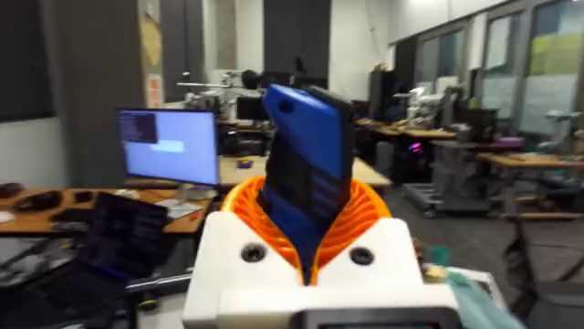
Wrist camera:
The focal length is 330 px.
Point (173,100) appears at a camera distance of 5.17 m.
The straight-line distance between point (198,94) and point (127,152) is 4.18 m.
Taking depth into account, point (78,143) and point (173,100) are 2.27 m apart.
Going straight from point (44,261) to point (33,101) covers 1.26 m.
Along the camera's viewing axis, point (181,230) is 1.30 m out.
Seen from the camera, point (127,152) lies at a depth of 1.71 m.
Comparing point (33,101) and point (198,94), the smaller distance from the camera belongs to point (33,101).
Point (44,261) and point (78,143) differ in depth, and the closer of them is point (44,261).
